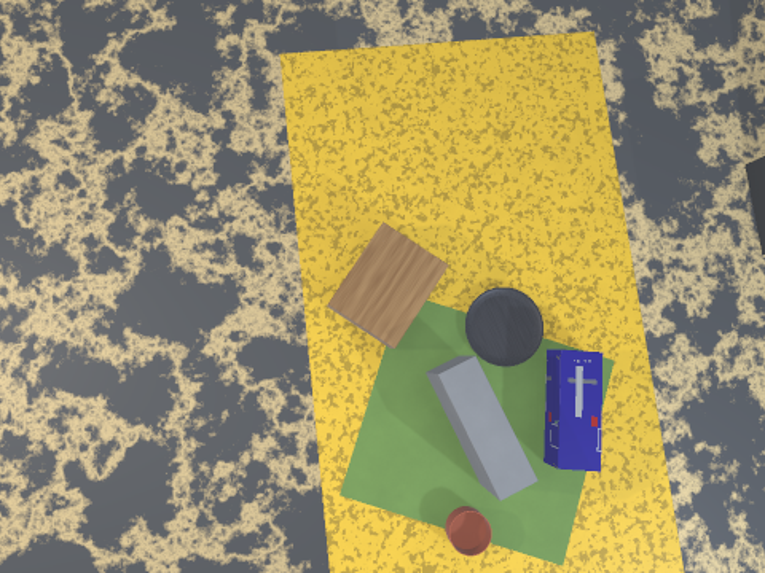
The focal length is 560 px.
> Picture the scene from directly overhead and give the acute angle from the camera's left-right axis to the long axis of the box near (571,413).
86°
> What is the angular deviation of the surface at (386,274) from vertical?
90°
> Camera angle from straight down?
9°
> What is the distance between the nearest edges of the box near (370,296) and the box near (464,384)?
7.1 cm
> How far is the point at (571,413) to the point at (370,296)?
37.1 cm
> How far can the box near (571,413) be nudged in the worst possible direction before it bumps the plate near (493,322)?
1.7 cm
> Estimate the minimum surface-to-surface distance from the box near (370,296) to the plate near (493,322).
7.3 cm
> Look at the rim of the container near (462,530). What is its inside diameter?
6.6 cm
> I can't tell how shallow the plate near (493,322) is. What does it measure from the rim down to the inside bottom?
0.8 cm
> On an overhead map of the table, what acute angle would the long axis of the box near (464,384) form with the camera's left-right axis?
64°
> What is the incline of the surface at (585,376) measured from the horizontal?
0°
